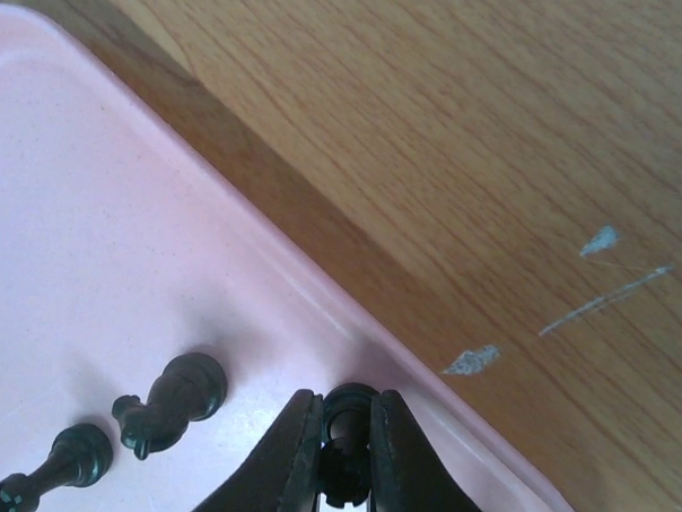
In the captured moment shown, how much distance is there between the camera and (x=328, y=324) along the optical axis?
4.25 inches

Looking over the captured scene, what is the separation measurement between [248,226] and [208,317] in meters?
0.03

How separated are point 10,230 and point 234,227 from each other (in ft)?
0.24

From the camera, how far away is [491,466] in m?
0.10

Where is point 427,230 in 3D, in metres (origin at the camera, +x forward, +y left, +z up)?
(0.103, -0.020, 0.006)

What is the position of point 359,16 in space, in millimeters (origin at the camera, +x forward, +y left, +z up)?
(103, -4, 56)

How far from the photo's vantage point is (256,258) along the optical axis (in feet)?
0.37

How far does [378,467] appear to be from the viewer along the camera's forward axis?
0.07 meters

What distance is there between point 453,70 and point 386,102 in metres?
0.02

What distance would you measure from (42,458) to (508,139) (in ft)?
0.53

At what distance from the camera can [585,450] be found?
99 millimetres

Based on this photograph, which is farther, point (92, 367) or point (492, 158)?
point (92, 367)

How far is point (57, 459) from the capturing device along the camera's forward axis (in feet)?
0.39

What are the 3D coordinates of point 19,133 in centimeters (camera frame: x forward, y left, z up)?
(12.7, 9.2, 3.5)

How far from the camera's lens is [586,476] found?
0.324 ft

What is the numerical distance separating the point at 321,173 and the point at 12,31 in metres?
0.09

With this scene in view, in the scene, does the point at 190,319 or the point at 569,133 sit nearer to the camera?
the point at 569,133

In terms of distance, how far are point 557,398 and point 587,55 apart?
0.246ft

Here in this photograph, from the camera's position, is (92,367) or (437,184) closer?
(437,184)

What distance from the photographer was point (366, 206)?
0.11 metres

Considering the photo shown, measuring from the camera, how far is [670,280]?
0.09 m
